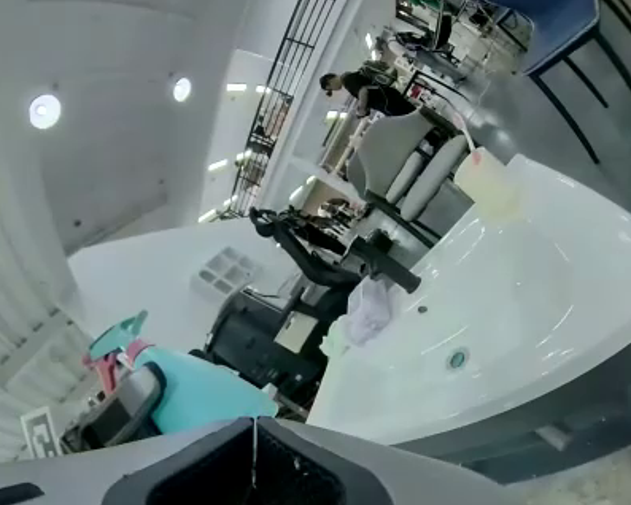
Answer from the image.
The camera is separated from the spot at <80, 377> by 196.8 cm.
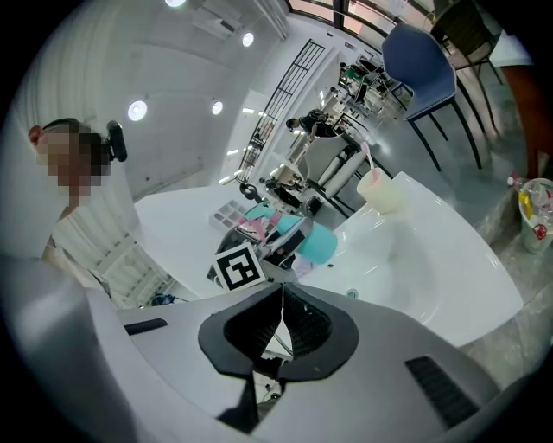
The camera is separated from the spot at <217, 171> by 654.3 cm.
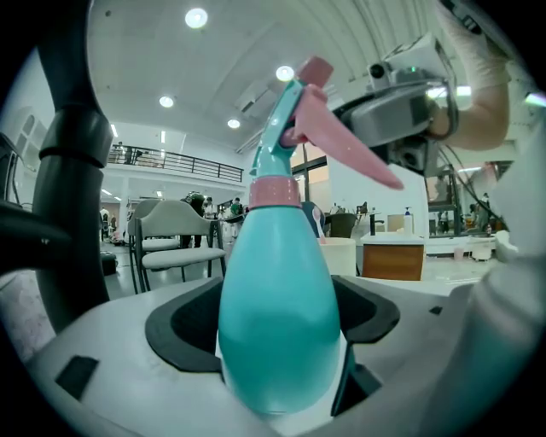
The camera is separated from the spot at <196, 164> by 517.1 cm.
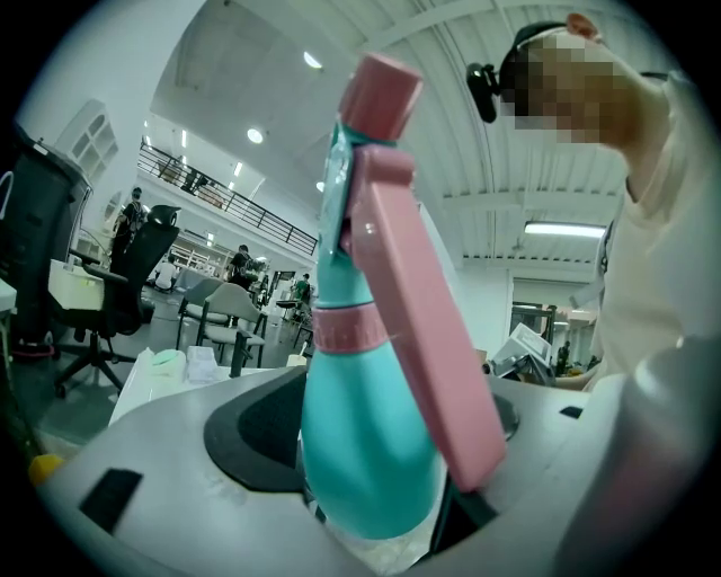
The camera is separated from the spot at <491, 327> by 287.2 cm.
